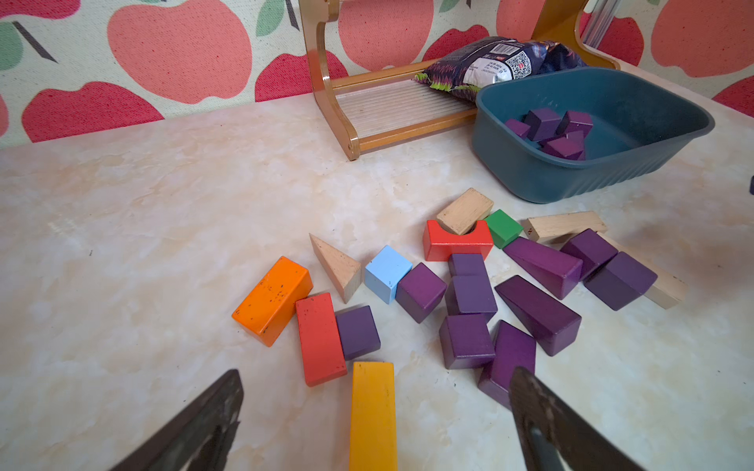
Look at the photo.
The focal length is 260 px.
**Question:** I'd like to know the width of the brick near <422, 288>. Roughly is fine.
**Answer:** 38 mm.

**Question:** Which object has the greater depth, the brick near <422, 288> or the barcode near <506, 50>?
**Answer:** The barcode.

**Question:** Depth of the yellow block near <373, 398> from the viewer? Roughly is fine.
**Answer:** 176 mm.

